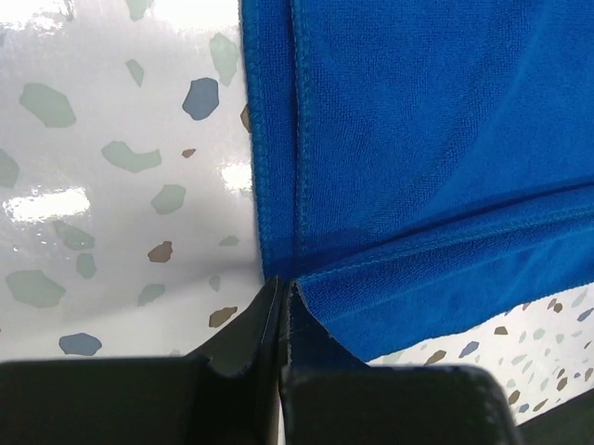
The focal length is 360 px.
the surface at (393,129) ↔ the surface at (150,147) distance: 10.2 cm.
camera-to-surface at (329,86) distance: 14.4 cm.
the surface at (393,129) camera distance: 16.2 cm.
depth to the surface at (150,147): 13.2 cm.
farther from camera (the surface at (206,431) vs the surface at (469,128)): The surface at (469,128).
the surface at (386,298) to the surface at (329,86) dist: 11.5 cm.
